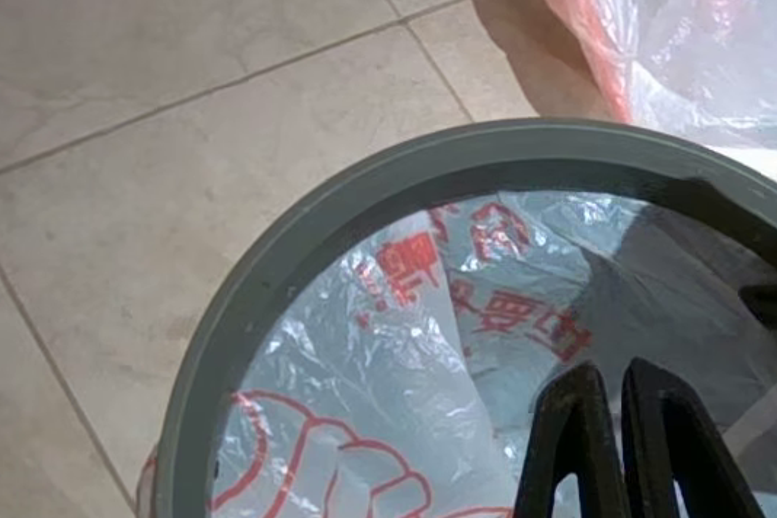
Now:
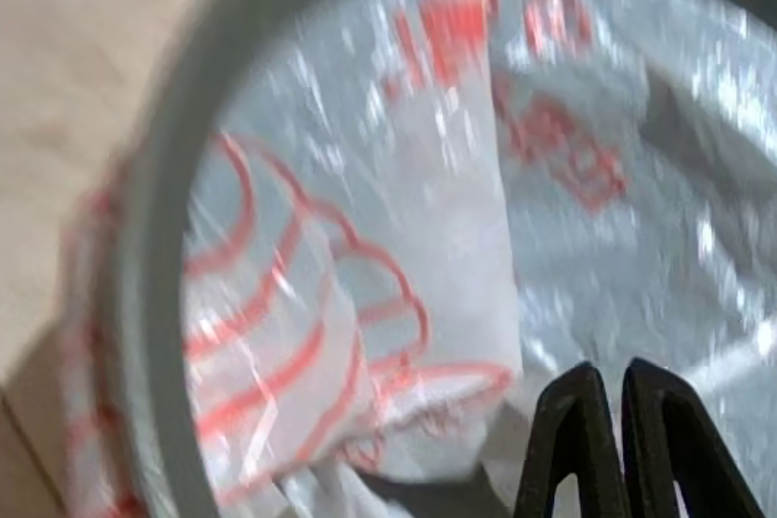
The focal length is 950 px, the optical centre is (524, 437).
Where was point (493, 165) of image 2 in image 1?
[458, 354]
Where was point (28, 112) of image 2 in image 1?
[165, 310]
